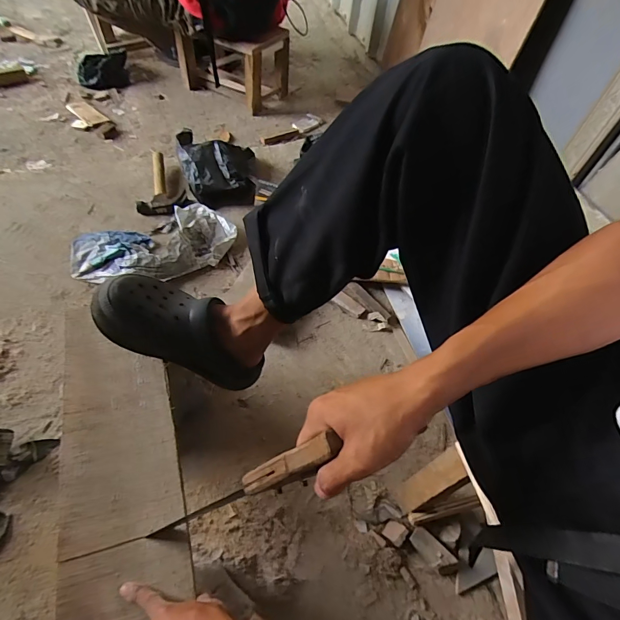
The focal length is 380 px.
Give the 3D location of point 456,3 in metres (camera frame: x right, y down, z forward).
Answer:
(0.353, -0.741, 0.925)

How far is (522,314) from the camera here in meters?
0.291

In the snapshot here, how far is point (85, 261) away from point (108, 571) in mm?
631

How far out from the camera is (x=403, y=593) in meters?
0.567

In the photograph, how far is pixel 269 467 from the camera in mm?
323

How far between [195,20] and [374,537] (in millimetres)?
1343

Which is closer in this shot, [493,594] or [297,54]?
[493,594]

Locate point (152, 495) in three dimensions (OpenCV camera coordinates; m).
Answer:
(-0.203, 0.238, 0.492)

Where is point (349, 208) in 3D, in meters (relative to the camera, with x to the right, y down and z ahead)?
(0.041, -0.106, 0.400)

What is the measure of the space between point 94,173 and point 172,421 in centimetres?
83.3

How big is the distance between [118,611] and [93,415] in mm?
234

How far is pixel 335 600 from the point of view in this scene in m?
0.559

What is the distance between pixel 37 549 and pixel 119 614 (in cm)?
23.8

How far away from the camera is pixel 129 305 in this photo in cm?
52.3

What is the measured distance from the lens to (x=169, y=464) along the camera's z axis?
0.511m

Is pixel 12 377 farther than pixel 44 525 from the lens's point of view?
Yes

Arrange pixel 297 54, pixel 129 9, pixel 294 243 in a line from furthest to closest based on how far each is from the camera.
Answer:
pixel 297 54
pixel 129 9
pixel 294 243

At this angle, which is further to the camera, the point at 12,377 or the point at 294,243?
the point at 12,377

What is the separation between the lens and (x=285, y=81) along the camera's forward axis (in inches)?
55.21

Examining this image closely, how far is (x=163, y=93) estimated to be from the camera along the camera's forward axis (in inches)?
53.08

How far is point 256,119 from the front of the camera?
4.311ft

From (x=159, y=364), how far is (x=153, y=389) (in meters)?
0.036

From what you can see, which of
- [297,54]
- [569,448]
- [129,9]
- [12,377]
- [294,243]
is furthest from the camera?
[297,54]
